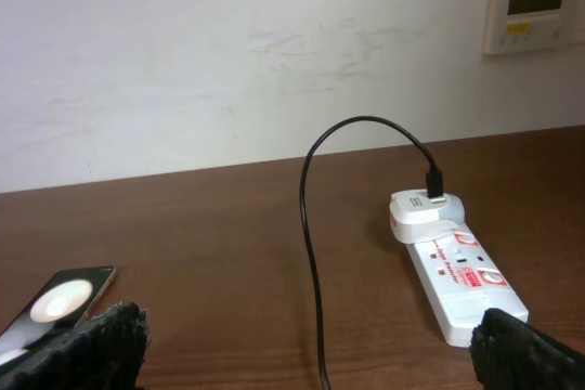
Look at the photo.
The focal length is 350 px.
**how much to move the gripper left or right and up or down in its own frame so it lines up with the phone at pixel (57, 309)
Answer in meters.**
0.253 meters to the left and 0.174 meters down

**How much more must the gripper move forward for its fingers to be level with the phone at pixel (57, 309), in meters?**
0.191 meters

